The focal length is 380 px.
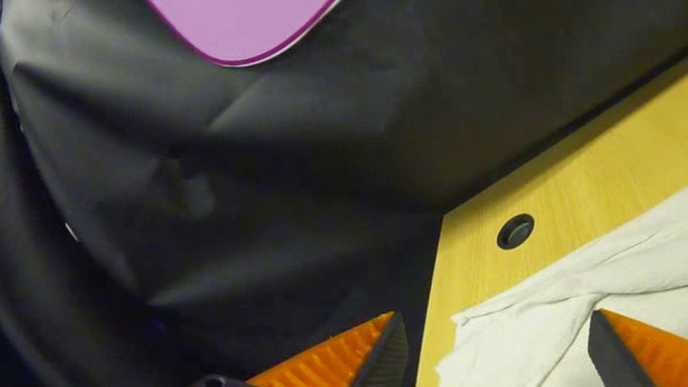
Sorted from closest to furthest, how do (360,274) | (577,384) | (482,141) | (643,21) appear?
(577,384) < (643,21) < (482,141) < (360,274)

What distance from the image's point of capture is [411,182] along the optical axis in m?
0.515

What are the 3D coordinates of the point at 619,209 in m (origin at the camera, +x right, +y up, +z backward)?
(0.253, -0.023, -0.279)

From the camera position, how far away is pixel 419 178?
509 millimetres

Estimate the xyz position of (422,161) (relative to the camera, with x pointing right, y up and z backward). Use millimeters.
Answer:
(104, 48, -484)

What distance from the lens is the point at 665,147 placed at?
26.9cm

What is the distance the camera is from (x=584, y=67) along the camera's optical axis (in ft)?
1.126

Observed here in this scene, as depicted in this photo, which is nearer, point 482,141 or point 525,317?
point 525,317

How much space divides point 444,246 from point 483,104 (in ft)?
0.793

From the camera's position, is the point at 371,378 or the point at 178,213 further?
the point at 178,213

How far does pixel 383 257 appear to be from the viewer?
0.610 meters

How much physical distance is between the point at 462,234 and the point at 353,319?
314 mm

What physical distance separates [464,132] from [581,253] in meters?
0.230

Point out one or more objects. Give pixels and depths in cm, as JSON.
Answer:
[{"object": "yellow wood-grain counter", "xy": [639, 139], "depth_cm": 31.2}]

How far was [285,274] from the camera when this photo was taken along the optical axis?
62.0 cm

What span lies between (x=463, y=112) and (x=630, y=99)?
0.232 metres

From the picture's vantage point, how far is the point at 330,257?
605mm

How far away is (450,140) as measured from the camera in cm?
45.1
